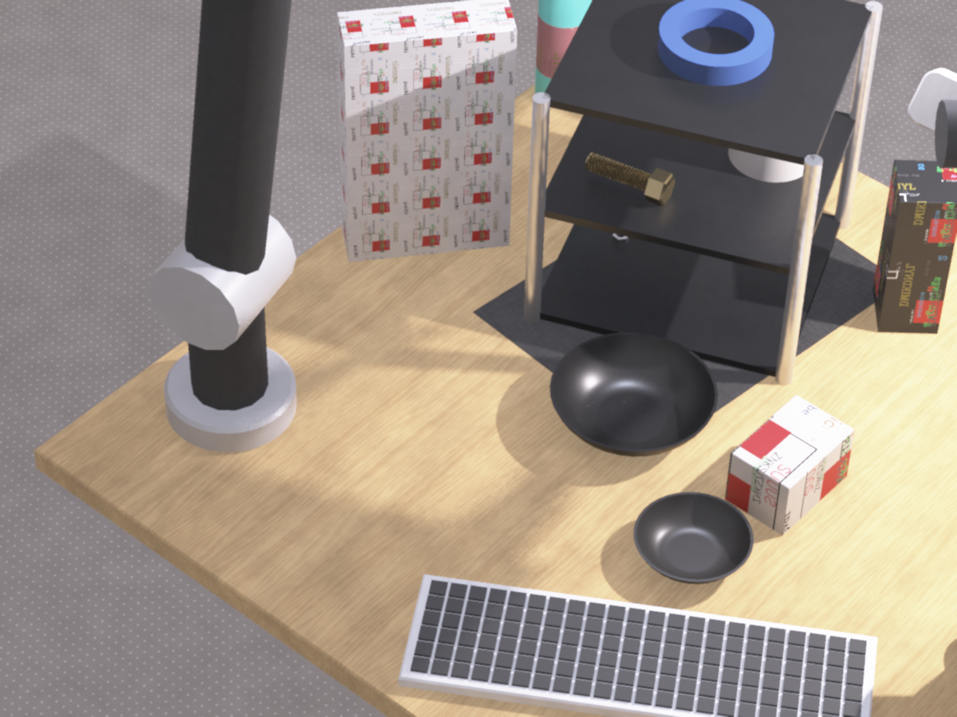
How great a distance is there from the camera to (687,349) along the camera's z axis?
278.3 cm

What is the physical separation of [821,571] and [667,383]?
11.02 inches

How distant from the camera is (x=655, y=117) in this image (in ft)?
8.685

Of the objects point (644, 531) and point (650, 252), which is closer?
point (644, 531)

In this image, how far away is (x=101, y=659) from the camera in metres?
3.499

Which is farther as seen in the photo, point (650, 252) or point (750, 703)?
point (650, 252)

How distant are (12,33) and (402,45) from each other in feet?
6.014

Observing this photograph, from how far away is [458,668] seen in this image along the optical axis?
2513mm

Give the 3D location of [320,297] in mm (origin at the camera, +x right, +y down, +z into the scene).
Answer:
(-169, -65, 2891)

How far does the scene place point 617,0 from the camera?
2780mm

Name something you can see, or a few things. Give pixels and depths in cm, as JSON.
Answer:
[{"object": "box", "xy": [915, 248], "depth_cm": 278.2}]

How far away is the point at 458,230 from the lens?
2.925 m

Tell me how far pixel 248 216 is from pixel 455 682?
1.557 feet

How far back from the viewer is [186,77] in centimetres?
435.1

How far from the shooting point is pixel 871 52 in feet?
9.228

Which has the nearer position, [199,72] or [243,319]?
[199,72]

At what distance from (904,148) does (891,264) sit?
1.497m

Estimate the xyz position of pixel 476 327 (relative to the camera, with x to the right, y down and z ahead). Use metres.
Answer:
(-0.002, -0.033, 2.863)
